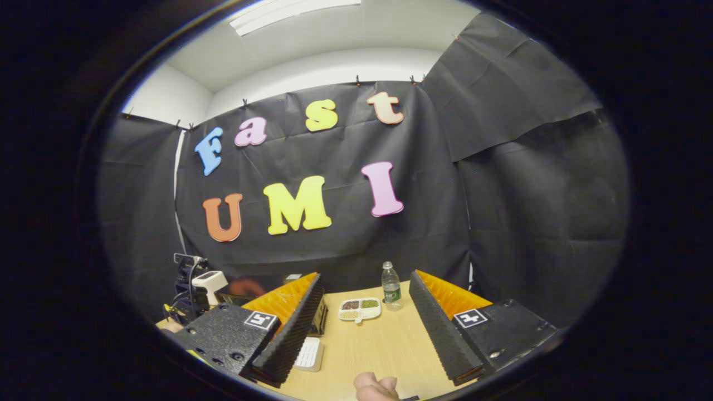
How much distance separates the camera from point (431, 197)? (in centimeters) About 88.3 centimeters
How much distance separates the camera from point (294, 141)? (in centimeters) About 92.9 centimeters
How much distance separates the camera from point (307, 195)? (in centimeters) About 91.8 centimeters
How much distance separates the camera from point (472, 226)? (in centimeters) About 79.5 centimeters
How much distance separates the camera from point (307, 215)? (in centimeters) About 90.9 centimeters
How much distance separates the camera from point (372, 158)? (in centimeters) About 92.3 centimeters
